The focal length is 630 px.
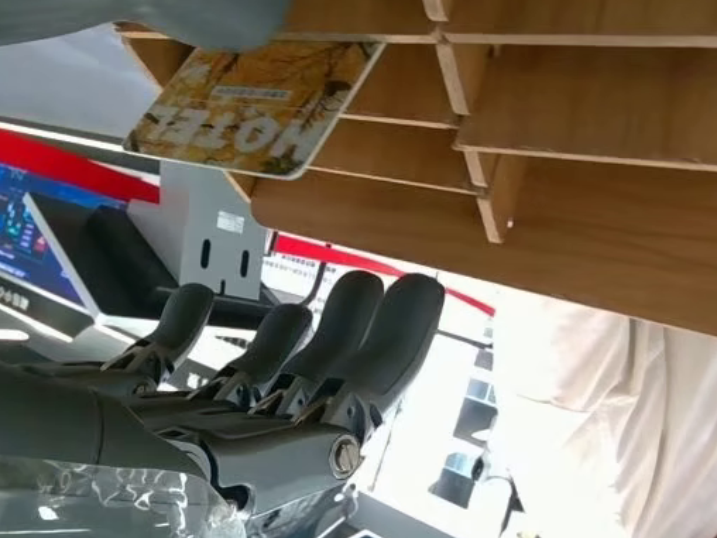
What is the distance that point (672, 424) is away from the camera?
52.3 centimetres

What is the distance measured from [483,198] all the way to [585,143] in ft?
0.138

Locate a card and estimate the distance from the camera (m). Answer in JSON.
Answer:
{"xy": [254, 105], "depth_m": 0.147}

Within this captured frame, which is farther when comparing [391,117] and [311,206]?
[311,206]

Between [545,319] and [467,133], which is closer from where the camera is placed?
[467,133]

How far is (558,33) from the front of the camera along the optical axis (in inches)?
4.81

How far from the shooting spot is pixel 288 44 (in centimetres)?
15.7

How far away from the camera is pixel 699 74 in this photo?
0.135m

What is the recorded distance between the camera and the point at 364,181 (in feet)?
0.758

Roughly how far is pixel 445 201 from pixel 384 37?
0.082m

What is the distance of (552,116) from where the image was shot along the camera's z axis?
0.148 m

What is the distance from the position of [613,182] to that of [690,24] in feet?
0.278

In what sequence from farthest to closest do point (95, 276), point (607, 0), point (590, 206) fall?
point (95, 276) > point (590, 206) > point (607, 0)

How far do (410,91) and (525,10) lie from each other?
4.3 centimetres

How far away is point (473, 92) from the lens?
15.3 centimetres

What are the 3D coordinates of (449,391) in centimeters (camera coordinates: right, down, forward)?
(57.1, 78.8, 413.6)

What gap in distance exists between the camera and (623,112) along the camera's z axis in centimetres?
14.1

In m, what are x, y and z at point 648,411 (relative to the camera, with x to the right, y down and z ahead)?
(0.223, 0.111, 0.515)
